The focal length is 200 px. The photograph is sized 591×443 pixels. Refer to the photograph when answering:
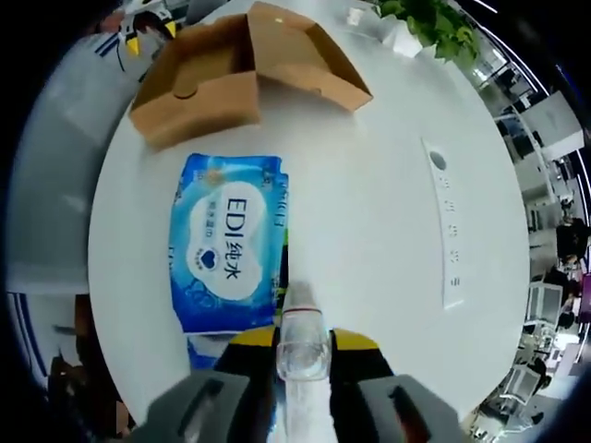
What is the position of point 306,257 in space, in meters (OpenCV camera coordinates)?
(0.002, 0.022, 0.212)

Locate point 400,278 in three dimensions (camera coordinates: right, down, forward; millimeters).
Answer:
(125, 53, 228)

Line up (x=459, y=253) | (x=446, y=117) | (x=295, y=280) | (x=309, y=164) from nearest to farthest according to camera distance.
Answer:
(x=295, y=280), (x=309, y=164), (x=459, y=253), (x=446, y=117)

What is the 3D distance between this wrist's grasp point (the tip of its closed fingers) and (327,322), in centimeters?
9.0

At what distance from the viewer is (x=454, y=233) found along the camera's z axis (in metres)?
0.255

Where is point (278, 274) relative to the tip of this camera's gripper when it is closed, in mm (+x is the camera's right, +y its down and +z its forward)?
(-34, -22, 45)

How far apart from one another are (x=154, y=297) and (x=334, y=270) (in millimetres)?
222

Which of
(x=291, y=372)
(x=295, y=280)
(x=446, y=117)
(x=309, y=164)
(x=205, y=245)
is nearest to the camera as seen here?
(x=291, y=372)

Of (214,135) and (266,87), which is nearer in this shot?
(214,135)

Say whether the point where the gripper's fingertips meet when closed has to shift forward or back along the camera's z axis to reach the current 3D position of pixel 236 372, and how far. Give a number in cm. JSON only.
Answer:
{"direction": "back", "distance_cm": 6.9}

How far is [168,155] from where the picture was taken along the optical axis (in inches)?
7.92

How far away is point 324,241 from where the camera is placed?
0.715 feet

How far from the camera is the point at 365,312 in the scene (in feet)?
0.705

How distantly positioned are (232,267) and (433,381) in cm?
38.1

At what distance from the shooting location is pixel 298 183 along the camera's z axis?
223 mm

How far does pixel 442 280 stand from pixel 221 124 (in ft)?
1.261

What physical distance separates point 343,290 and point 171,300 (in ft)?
0.670

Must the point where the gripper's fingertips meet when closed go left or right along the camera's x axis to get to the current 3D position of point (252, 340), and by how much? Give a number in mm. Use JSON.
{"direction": "left", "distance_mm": 37}

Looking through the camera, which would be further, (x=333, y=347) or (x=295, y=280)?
(x=295, y=280)

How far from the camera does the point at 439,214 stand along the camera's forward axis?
0.252 metres

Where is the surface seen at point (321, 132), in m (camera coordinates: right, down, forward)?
(0.024, -0.143, 0.238)

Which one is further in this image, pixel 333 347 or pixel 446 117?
pixel 446 117

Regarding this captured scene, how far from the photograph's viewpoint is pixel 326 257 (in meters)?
0.216

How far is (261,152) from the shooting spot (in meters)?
0.221

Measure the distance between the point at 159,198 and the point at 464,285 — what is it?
1.597ft

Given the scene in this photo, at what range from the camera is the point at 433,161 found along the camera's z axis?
0.877 feet

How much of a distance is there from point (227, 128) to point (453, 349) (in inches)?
20.19
